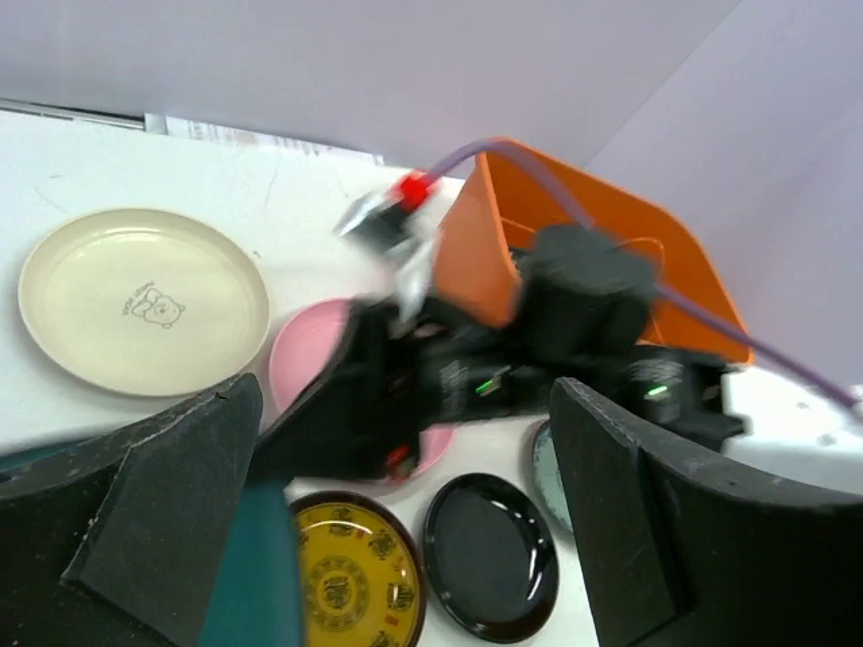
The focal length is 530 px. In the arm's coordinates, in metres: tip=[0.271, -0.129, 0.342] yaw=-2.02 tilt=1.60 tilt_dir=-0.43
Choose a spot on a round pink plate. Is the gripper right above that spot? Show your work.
Round pink plate: at (310, 336)
Going straight down, the gripper lands at: (239, 562)
Gap right in the image ≈ 0.044 m
Gap up in the image ≈ 0.259 m
Image right, in the arm's axes = (cos(yaw), sin(yaw)) = (cos(-2.02), sin(-2.02)) = (-0.434, -0.901)
Image up, in the arm's axes = (-sin(yaw), cos(yaw)) = (0.901, -0.434)
Move = gap right × image right + gap up × image up = 0.044 × (-0.434, -0.901) + 0.259 × (0.901, -0.434) = (0.214, -0.152) m
New position = tip + move = (0.271, -0.129) + (0.214, -0.152) = (0.485, -0.281) m
Length of the move = √(0.214² + (-0.152)²) = 0.262 m
Lined up (within 0.02 m)? 0.262 ≥ 0.02, so no
